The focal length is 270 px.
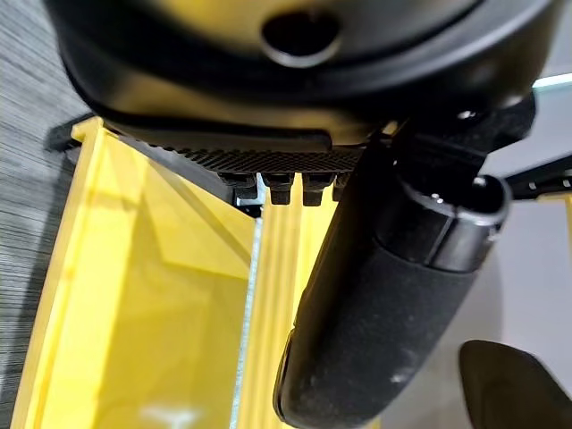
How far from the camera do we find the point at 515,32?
0.129 feet

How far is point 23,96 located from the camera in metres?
0.49

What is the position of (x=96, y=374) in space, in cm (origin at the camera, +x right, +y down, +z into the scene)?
(-33.7, 24.5, 44.8)

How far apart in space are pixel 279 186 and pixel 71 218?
44.1 centimetres

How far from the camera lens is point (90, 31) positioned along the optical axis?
0.04 m

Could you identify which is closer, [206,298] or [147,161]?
[147,161]

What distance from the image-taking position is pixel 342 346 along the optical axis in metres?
0.07

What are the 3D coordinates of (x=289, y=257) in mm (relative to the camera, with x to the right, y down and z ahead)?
(-9, 30, 257)

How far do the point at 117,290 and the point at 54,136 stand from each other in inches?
13.29

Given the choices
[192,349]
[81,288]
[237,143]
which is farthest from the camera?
[192,349]

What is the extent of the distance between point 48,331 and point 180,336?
0.25 m

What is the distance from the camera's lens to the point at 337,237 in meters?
0.07

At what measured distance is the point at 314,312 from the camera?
0.07 m

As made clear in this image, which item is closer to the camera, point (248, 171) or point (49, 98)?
point (248, 171)

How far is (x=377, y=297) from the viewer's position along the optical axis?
0.07m

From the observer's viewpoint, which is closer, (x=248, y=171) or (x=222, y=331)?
(x=248, y=171)

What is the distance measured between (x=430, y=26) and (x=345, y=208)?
39mm

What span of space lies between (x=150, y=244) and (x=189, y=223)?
0.10m

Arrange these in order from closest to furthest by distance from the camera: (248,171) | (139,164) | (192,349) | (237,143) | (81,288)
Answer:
(237,143) → (248,171) → (81,288) → (139,164) → (192,349)

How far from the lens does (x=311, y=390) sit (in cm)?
8.1

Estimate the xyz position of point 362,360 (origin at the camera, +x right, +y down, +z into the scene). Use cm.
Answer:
(1.7, 3.6, 7.4)

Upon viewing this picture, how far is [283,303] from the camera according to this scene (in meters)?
0.25

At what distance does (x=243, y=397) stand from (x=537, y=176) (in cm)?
57.7
